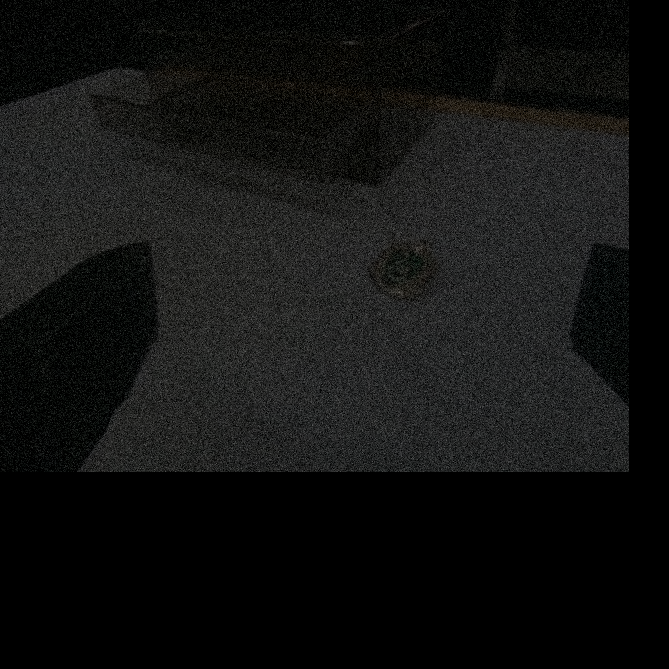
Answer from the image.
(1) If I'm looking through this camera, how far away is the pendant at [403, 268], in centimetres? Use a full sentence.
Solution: The camera is separated from the pendant at [403, 268] by 23.4 centimeters.
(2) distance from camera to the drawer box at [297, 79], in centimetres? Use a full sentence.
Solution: The range from the camera to the drawer box at [297, 79] is 31.2 centimeters.
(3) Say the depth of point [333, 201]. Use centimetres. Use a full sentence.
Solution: Relative to the camera, point [333, 201] sits at a depth of 31.2 centimeters.
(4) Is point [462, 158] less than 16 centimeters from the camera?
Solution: No
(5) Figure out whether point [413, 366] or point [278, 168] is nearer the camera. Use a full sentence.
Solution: For point [278, 168] versus point [413, 366], closer to the camera is point [413, 366].
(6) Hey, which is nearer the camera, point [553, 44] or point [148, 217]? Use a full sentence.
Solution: In this photo, of point [553, 44] and point [148, 217], the one closer to the camera is point [148, 217].
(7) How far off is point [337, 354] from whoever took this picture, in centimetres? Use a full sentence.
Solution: Relative to the camera, point [337, 354] sits at a depth of 20.2 centimeters.
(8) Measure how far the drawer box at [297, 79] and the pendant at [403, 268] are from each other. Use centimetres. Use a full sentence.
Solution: From the drawer box at [297, 79] to the pendant at [403, 268] it is 16.5 centimeters.
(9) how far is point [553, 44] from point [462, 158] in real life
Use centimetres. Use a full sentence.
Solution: The distance separating point [462, 158] and point [553, 44] is roughly 152.9 centimeters.
